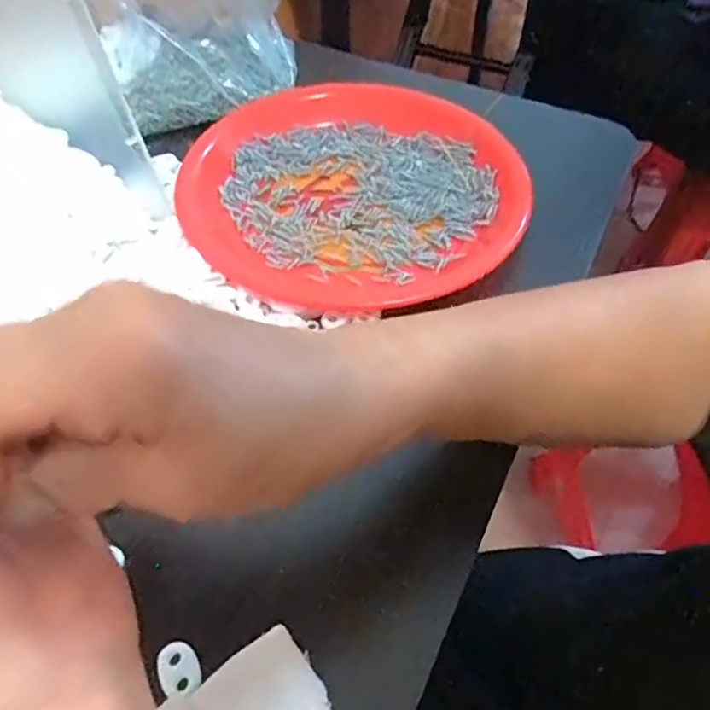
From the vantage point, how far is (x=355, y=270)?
390mm

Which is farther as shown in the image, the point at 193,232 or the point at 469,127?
the point at 469,127

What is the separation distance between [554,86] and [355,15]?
28.7 centimetres

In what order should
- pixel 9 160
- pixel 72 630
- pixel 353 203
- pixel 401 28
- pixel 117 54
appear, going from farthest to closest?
pixel 401 28, pixel 117 54, pixel 353 203, pixel 9 160, pixel 72 630

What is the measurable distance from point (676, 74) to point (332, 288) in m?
0.770

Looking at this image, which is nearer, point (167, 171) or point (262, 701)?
point (262, 701)

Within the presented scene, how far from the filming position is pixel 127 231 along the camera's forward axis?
0.380m

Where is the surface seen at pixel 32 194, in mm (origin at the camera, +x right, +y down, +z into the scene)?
(-188, -93, 361)

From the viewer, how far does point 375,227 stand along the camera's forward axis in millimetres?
413

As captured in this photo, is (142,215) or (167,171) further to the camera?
(167,171)

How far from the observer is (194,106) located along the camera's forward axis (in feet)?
1.573

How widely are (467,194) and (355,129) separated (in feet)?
0.365

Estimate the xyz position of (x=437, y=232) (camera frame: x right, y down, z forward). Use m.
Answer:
(0.055, -0.081, 0.413)

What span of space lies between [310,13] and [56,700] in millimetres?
887

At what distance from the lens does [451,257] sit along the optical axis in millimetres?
395

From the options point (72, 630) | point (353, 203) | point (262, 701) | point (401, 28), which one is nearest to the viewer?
point (72, 630)

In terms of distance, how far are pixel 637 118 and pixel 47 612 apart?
108.0 cm

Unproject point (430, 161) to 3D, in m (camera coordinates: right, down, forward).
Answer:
(0.055, -0.141, 0.452)

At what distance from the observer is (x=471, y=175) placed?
0.437m

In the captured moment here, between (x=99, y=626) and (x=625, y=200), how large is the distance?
1.532m

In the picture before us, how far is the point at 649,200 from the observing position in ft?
4.713

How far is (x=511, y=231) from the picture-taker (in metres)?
0.402

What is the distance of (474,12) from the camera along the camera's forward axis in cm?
76.1
